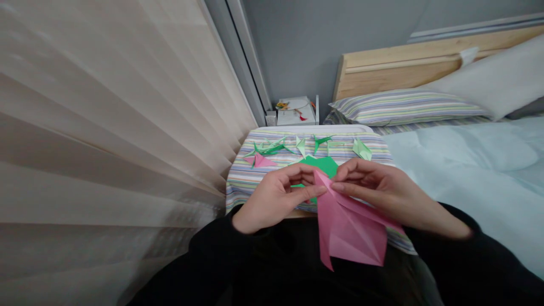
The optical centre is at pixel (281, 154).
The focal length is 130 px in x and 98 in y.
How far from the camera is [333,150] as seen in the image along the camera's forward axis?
460mm

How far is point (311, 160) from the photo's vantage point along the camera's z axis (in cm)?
43.7

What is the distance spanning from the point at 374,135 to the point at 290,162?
1.107ft

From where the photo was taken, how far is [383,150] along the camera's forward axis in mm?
429

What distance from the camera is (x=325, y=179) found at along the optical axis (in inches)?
7.00

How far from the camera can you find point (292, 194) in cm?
16.7

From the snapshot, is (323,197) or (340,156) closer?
(323,197)

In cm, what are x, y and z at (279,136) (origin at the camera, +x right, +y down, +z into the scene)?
(-0.9, -9.4, 53.9)

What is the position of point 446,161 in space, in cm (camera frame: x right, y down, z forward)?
(54.8, 3.2, 45.0)

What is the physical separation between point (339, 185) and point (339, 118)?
3.347 feet

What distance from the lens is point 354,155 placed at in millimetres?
436

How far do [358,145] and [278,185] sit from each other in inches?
14.98

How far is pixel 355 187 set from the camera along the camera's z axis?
16.5 centimetres

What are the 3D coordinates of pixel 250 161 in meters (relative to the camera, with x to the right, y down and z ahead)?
(-0.110, 0.030, 0.463)

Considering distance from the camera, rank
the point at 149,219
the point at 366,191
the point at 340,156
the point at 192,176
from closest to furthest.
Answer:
the point at 366,191, the point at 149,219, the point at 192,176, the point at 340,156

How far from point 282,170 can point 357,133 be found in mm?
453

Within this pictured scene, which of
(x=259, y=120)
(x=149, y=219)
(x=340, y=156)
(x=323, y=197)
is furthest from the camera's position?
(x=259, y=120)

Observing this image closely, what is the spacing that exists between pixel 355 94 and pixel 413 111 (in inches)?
17.55

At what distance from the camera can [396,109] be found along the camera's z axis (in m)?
0.745

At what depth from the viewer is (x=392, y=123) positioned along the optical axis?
76.2 centimetres

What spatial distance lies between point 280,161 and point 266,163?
0.149 feet

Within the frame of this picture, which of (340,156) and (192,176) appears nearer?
(192,176)

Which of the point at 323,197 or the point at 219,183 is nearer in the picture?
the point at 323,197
